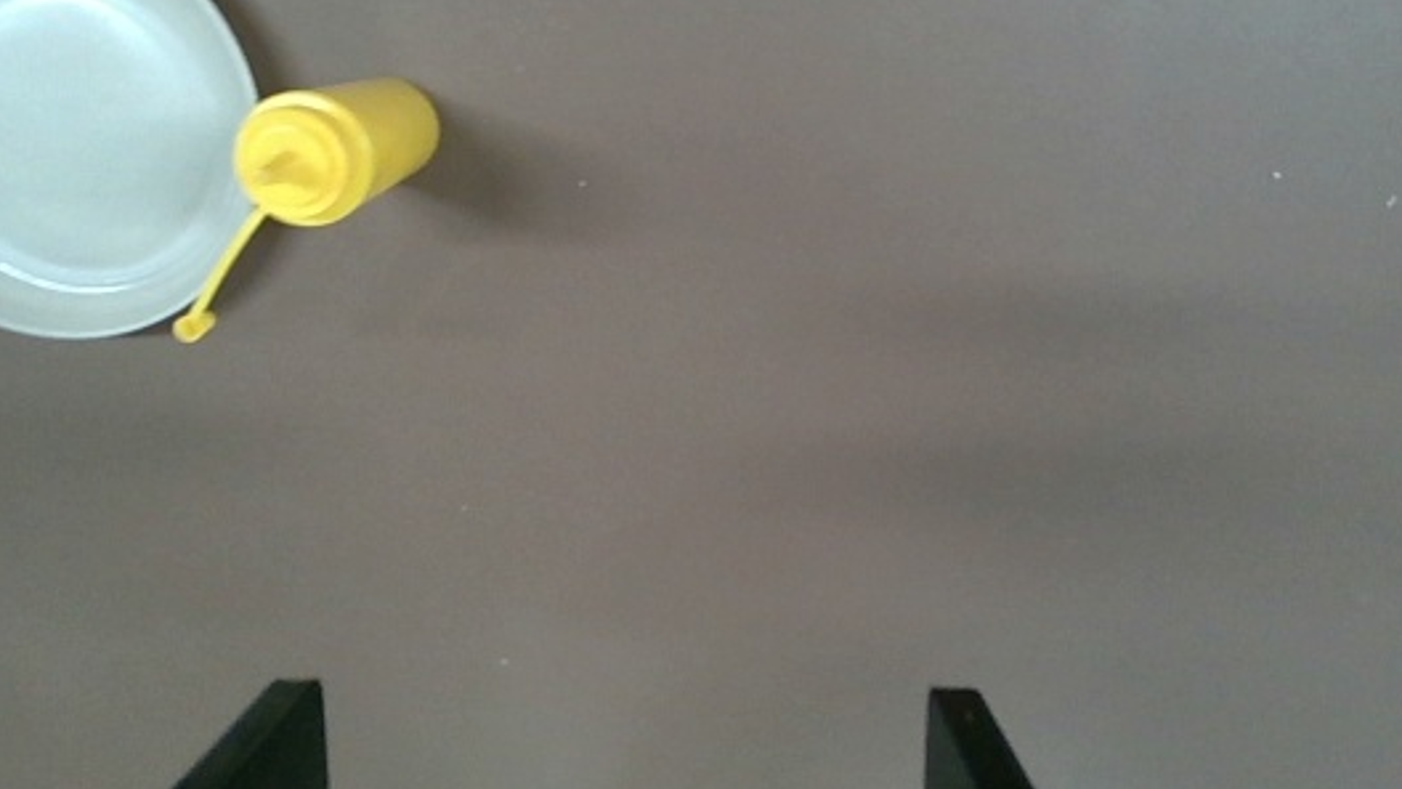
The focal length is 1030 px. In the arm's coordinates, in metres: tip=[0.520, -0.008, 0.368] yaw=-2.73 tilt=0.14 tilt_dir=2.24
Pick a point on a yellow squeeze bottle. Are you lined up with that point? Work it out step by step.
Yellow squeeze bottle: at (319, 152)
Going straight down, the gripper lands at: (646, 273)
Offset right in the picture ≈ -0.108 m
Offset up in the picture ≈ 0.073 m
Picture right, in the arm's axes = (cos(yaw), sin(yaw)) = (cos(-2.73), sin(-2.73)) = (-0.916, -0.400)
Picture up, in the arm's axes = (-sin(yaw), cos(yaw)) = (0.400, -0.916)
Move = offset right * picture right + offset up * picture up = -0.108 * (-0.916, -0.400) + 0.073 * (0.400, -0.916) = (0.128, -0.024) m
Target = tip + move = (0.520, -0.008) + (0.128, -0.024) = (0.648, -0.032) m
Distance to move = sqrt(0.128^2 + (-0.024)^2) = 0.130 m
Lined up (within 0.02 m)? 0.130 >= 0.02, so no
